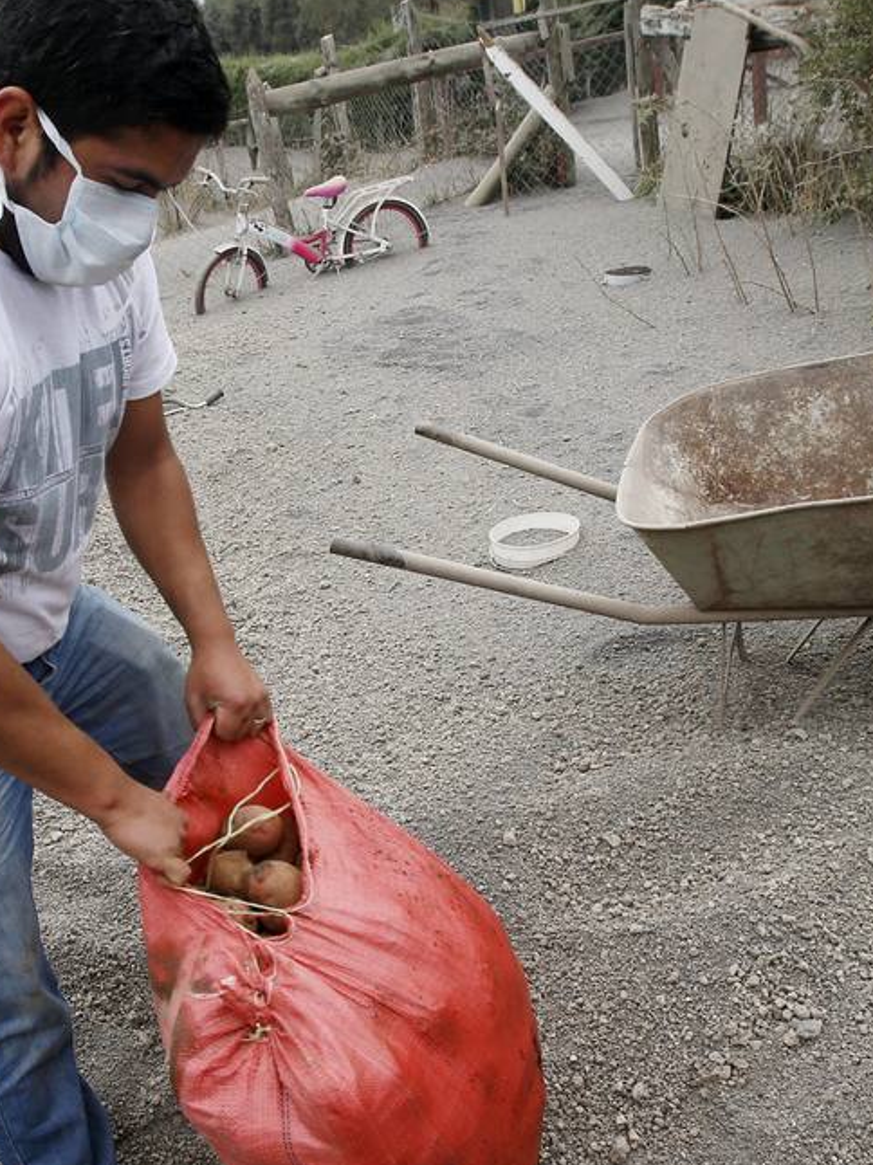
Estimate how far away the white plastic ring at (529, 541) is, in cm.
397.5
